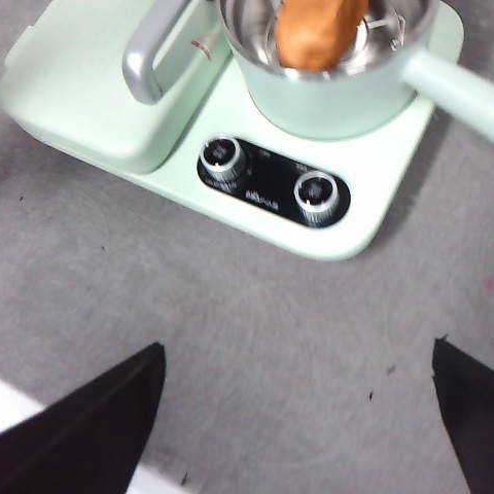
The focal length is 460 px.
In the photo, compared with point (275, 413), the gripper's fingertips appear higher.
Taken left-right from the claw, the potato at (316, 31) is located 1.2 cm right.
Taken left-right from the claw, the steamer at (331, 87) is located 2.2 cm right.
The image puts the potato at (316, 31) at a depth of 32.3 cm.
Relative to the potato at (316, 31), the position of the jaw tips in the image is lower.
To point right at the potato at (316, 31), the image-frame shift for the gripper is up.
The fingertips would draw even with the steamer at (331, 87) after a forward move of 22.8 cm.
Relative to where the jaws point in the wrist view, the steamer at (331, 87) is 5.8 cm up.
